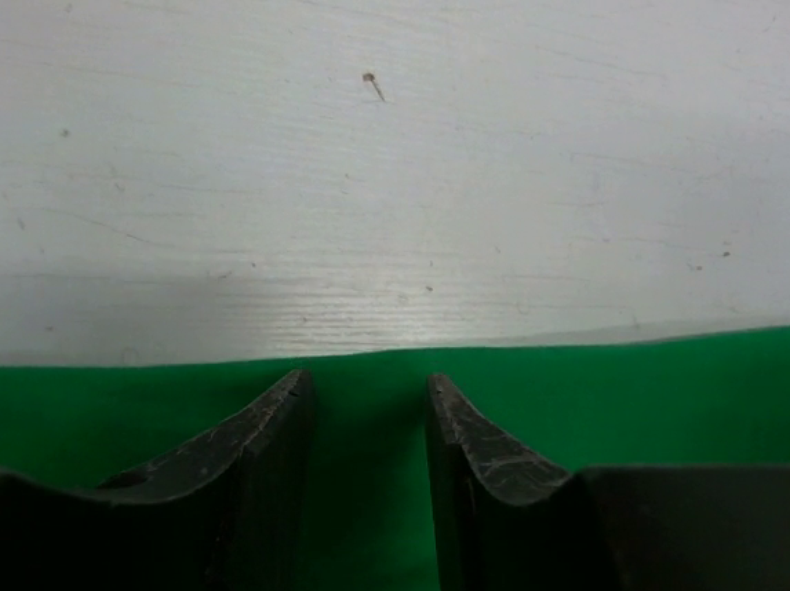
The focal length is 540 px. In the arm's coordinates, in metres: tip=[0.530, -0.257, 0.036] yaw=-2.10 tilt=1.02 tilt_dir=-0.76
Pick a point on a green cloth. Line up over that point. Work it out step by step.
Green cloth: at (750, 396)
Going straight down, the gripper lands at: (362, 385)
Error right in the image ~ 0.150 m
Error up in the image ~ -0.005 m
Image right, in the arm's axes = (cos(yaw), sin(yaw)) = (cos(-2.10), sin(-2.10)) = (-0.505, -0.863)
Image up, in the arm's axes = (-sin(yaw), cos(yaw)) = (0.863, -0.505)
Move = error right * image right + error up * image up = 0.150 * (-0.505, -0.863) + (-0.005) * (0.863, -0.505) = (-0.080, -0.127) m
Goal = tip + move = (0.530, -0.257) + (-0.080, -0.127) = (0.450, -0.384) m
Distance to move = sqrt((-0.080)**2 + (-0.127)**2) = 0.150 m
Lined up before the move (within 0.02 m)? 0.150 >= 0.02, so no
